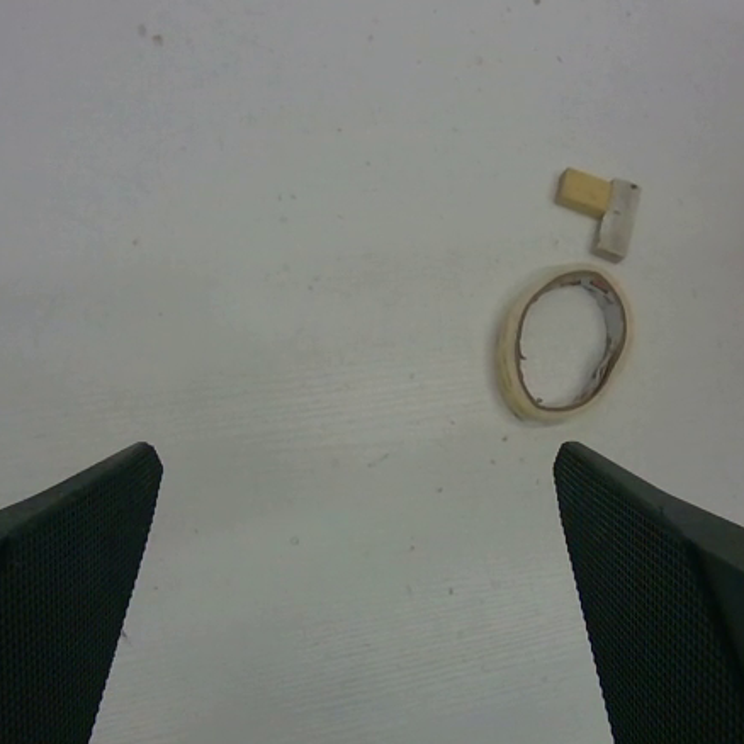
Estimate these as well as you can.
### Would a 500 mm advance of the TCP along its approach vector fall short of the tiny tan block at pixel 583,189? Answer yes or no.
No

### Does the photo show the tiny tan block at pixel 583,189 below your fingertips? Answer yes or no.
No

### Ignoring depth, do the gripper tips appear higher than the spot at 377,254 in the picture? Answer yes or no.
No

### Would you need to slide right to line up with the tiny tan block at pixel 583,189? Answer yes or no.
Yes

